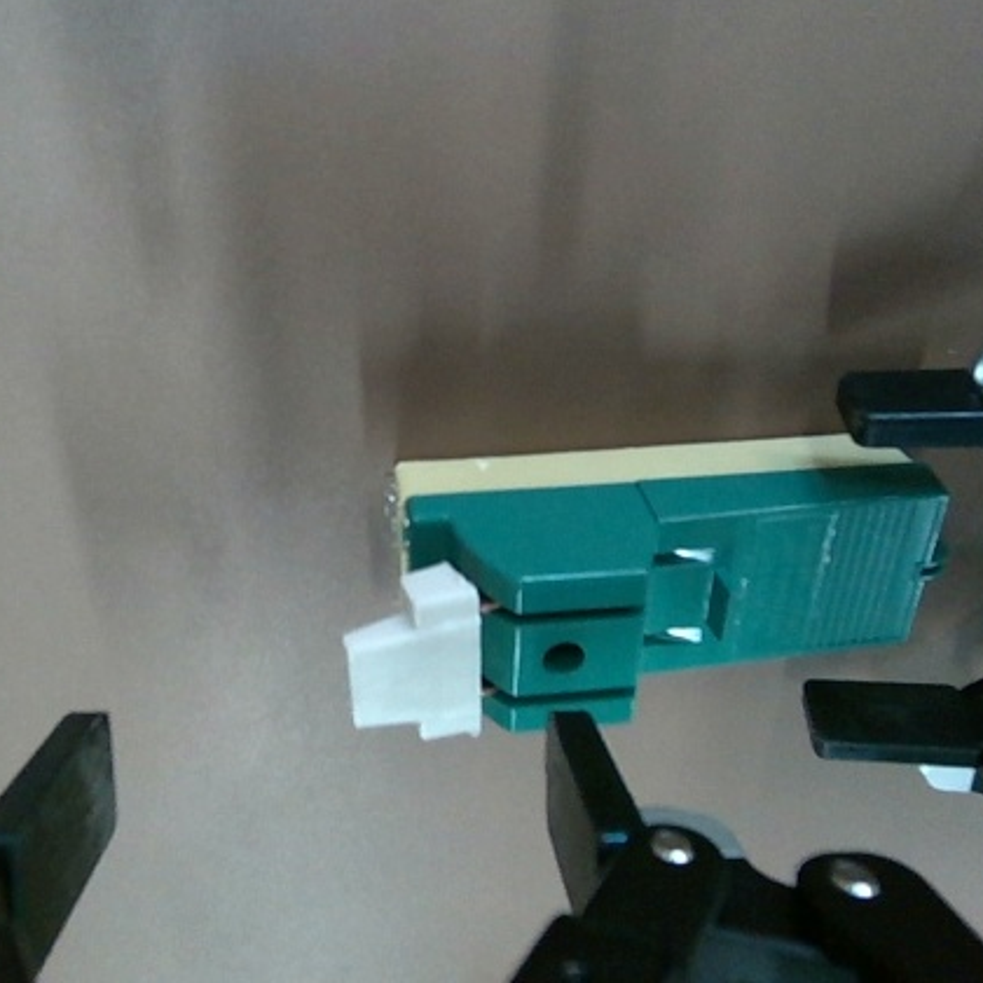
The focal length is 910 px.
Exercise: find the lateral displacement from the fingertips to the green housing at (607, 583). In meters, please.
Right by 0.054 m
how far forward along the approach axis is the green housing at (607, 583) relative to the finger tips
In meters, please.
Approximately 0.016 m
